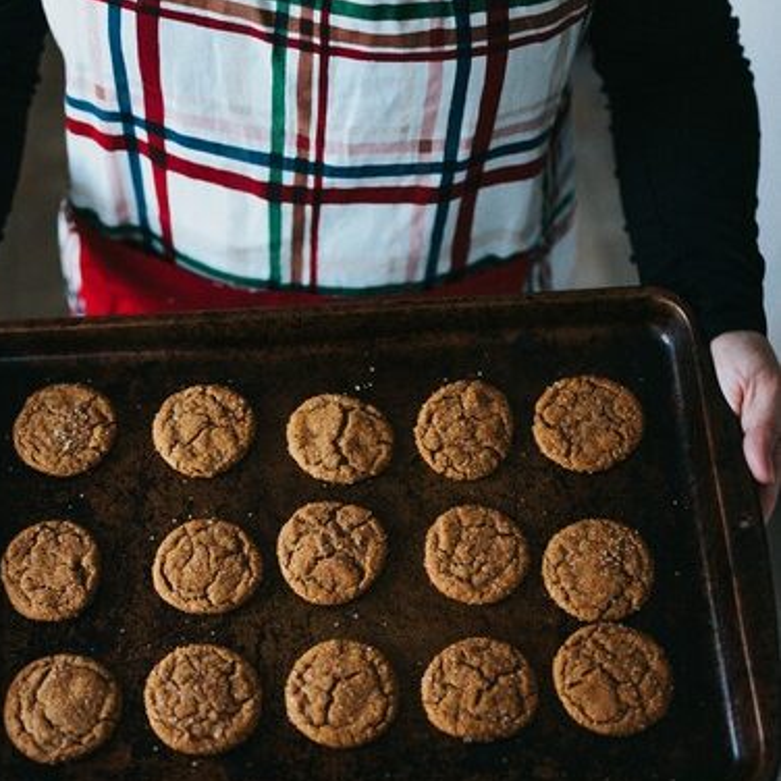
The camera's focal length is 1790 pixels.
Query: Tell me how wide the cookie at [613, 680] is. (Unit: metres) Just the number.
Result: 0.063
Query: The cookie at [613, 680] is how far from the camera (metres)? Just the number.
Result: 0.909
